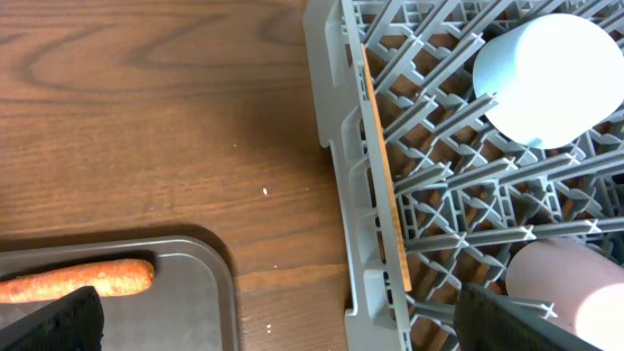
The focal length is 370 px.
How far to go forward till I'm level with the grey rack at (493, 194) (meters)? 0.241 m.
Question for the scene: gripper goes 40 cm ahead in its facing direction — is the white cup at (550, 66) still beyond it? No.
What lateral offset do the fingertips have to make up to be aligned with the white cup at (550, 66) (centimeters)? Right 22.2 cm.
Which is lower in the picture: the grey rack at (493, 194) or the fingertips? The fingertips.
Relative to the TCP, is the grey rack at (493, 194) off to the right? Yes.
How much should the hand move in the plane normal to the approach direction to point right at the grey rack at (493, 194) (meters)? Right 0.213 m, then down 0.083 m.
